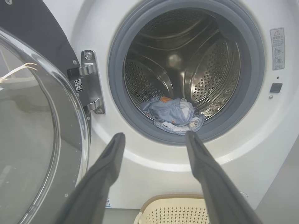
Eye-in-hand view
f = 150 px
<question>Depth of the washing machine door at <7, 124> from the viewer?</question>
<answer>18.3 cm</answer>
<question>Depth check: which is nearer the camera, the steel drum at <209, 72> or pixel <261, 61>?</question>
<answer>Pixel <261, 61></answer>
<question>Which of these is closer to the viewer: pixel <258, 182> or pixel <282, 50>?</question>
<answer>Pixel <282, 50></answer>
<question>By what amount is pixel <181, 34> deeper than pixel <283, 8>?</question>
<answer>36.6 cm</answer>
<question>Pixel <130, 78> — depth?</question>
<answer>73.4 cm</answer>
